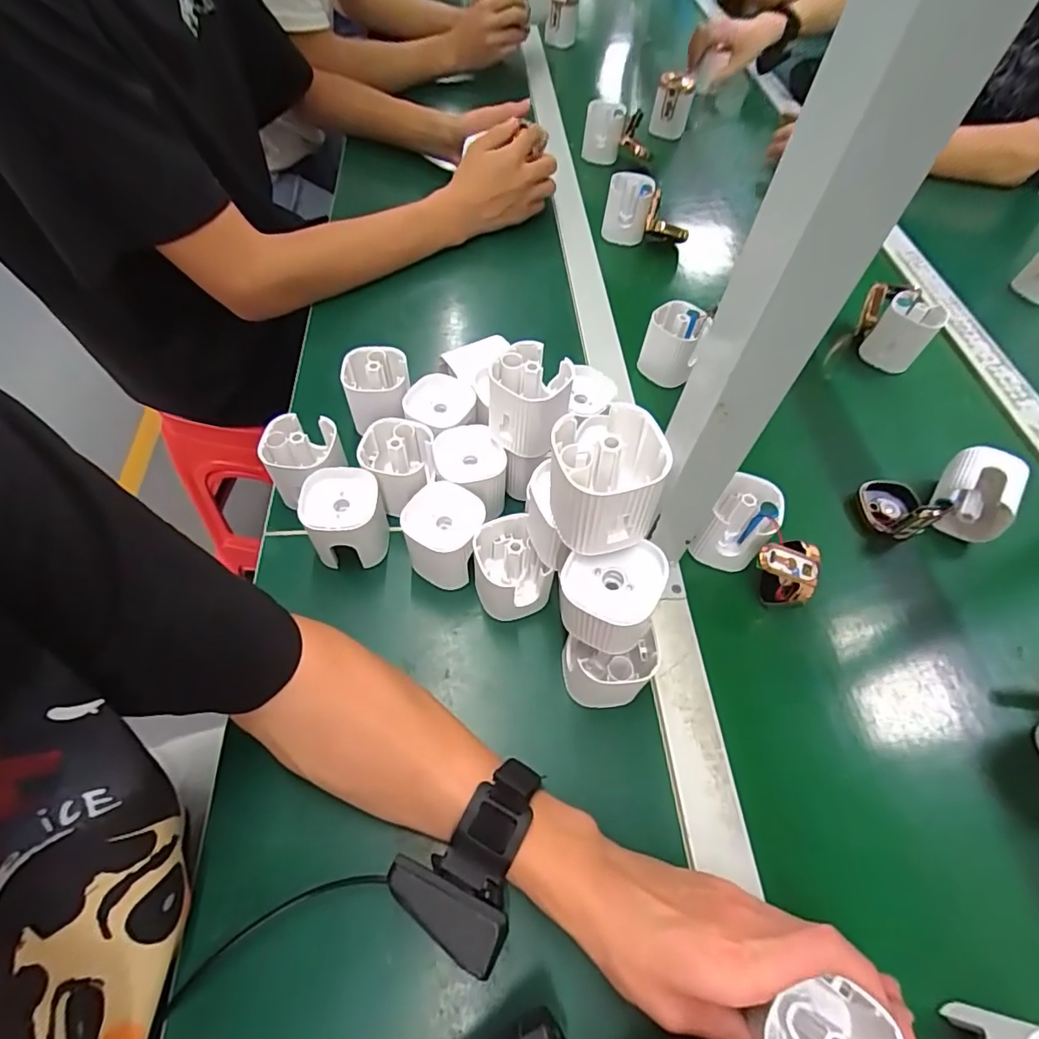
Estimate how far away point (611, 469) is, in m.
0.261
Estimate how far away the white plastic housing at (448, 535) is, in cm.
41.2
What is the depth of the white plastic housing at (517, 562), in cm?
40.3
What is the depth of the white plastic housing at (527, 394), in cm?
40.8
